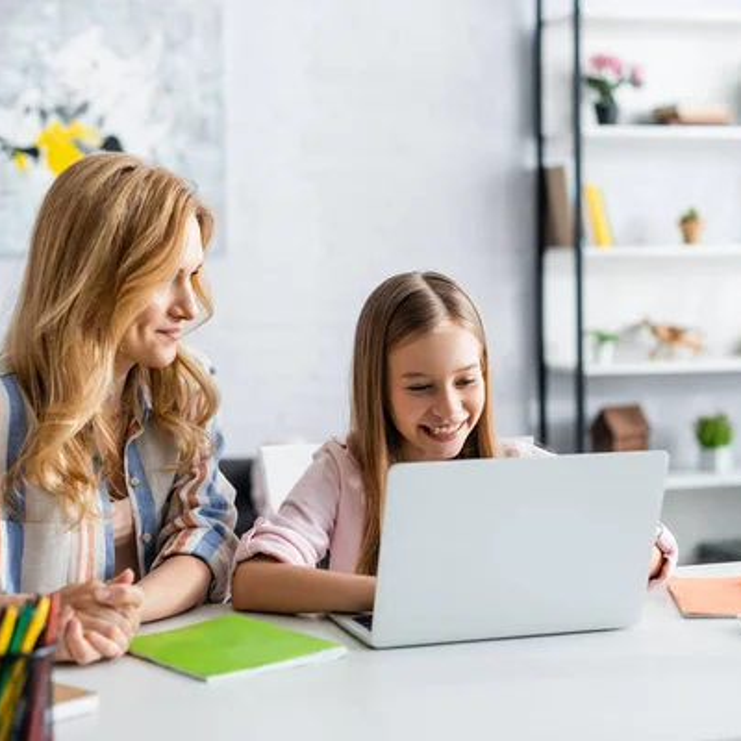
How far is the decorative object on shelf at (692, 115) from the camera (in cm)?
394.1
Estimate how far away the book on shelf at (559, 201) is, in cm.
388.9
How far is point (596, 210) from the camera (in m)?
3.891
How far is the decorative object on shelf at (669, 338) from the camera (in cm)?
402.3
